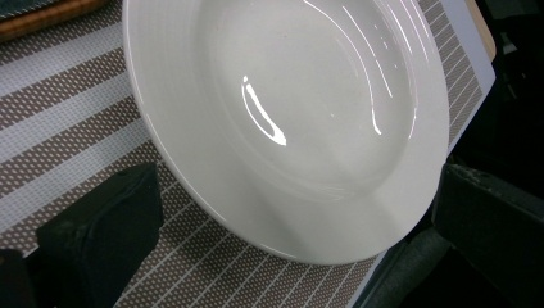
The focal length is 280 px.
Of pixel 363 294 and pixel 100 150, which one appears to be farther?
pixel 363 294

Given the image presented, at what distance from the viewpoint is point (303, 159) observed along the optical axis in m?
0.167

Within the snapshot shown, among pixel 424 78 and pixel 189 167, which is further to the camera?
pixel 424 78

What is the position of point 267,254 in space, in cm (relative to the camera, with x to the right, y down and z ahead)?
(-0.2, 5.6, 15.5)

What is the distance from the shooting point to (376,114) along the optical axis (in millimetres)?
196

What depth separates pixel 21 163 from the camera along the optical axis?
0.111m

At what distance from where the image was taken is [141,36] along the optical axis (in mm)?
108

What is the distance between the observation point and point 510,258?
66 millimetres

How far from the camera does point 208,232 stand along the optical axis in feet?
0.464

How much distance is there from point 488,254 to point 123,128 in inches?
5.64

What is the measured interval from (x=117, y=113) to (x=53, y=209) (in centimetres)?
4.8

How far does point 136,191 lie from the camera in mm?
72

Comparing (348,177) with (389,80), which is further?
(389,80)

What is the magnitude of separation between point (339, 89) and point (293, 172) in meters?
0.072

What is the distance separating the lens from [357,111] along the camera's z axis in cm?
19.3

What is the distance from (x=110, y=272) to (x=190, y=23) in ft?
0.346

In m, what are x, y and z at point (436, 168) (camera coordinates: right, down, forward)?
(0.110, 0.010, 0.184)

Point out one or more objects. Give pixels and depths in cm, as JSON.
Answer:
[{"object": "white plate", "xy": [289, 121], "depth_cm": 16.8}]
